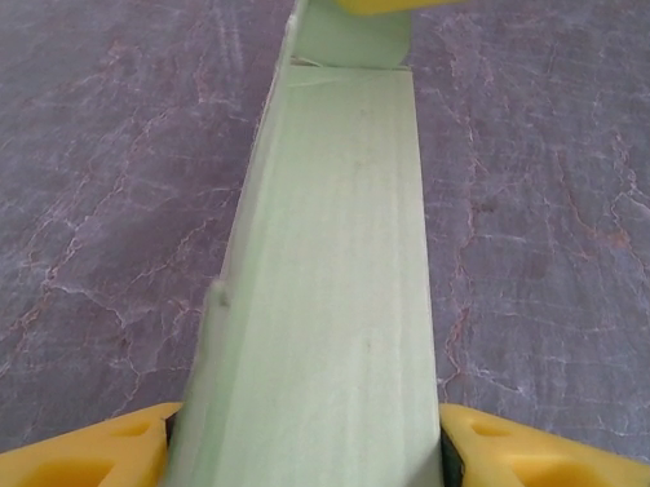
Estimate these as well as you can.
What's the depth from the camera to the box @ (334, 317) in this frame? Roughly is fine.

Close to 9cm.

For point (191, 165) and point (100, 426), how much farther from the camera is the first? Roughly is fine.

That's about 19cm.

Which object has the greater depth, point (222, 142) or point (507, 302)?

point (222, 142)

